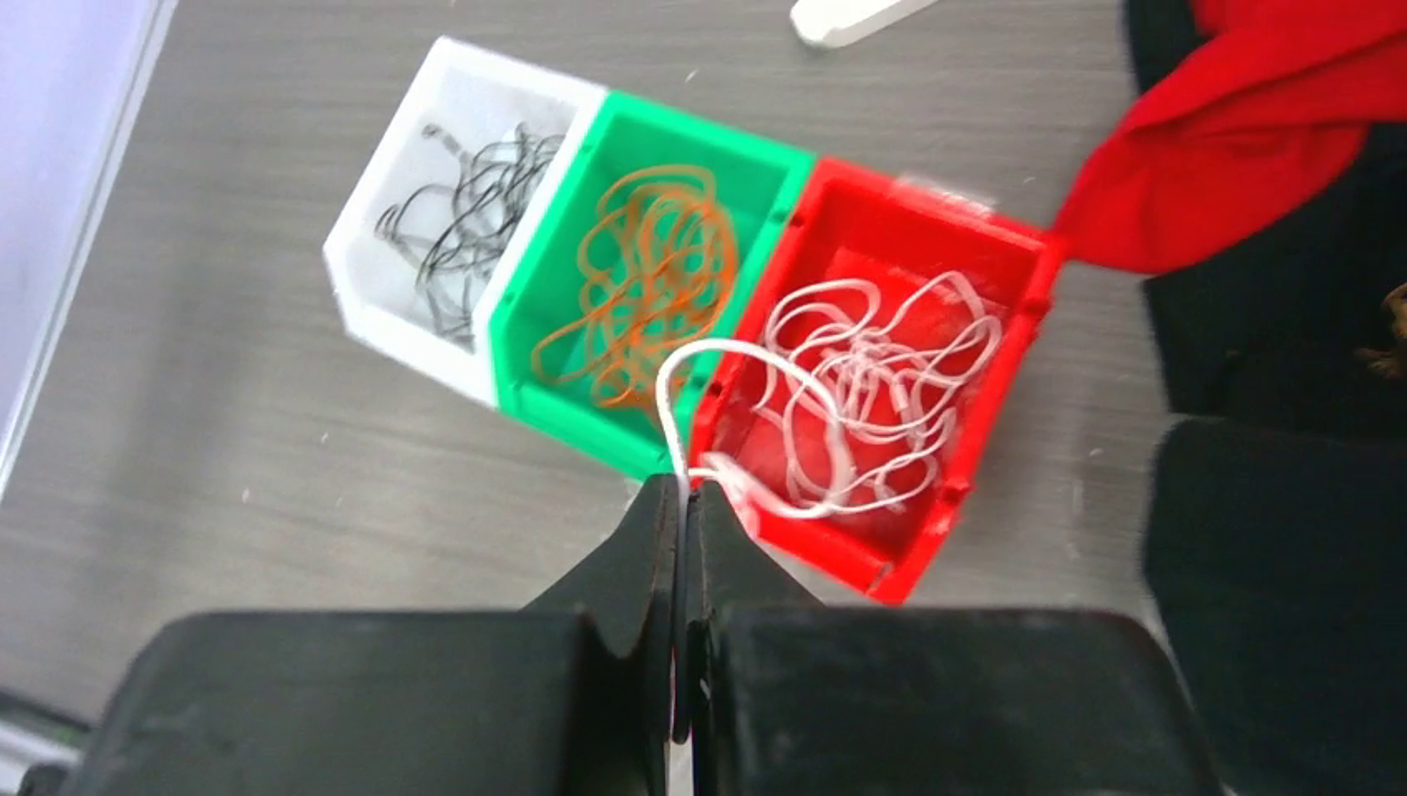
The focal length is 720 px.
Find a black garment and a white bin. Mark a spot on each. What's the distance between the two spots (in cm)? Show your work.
Black garment: at (1276, 521), depth ≈ 16.8 cm
White bin: at (481, 92), depth ≈ 42.1 cm
Difference across the image ≈ 33.9 cm
Depth difference = 42.1 - 16.8 = 25.3 cm
Total distance = √(difference across the image² + depth difference²) = √(33.9² + 25.3²) = 42.3 cm
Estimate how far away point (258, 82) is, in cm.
55.5
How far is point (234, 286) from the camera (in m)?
0.519
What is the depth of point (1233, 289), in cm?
33.6
